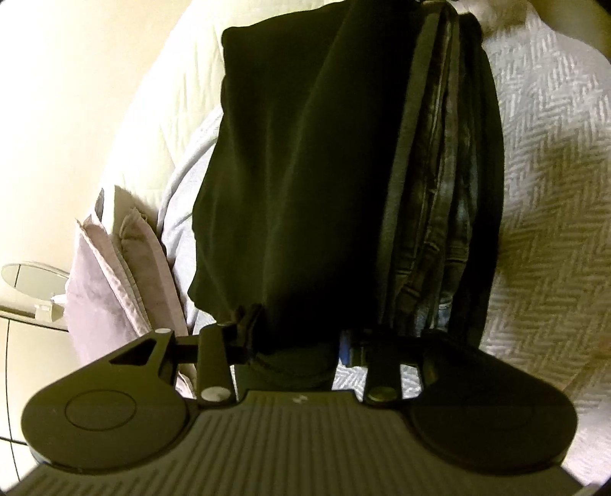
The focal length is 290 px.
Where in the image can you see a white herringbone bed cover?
(546, 172)

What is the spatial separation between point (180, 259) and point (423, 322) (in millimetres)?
519

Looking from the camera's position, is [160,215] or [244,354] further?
[160,215]

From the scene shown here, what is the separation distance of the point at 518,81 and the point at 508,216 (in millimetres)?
122

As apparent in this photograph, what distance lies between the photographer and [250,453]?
44 millimetres

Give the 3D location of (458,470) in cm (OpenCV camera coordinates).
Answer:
(2.9, 4.1, 3.5)

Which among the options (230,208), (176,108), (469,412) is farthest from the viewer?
(176,108)

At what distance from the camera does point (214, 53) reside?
0.382m

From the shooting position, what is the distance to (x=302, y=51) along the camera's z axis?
195 mm

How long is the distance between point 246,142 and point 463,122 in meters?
0.175

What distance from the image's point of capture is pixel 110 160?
22.58 inches

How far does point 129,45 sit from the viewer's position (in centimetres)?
41.2

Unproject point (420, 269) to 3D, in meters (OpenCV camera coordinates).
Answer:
(0.069, 0.010, 0.157)

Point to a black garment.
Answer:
(298, 172)

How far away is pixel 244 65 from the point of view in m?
0.224

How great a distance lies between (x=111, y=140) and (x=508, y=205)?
82.4 centimetres

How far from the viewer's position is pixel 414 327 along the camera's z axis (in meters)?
0.165

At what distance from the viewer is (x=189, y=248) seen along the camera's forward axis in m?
0.532

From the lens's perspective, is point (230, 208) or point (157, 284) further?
point (157, 284)
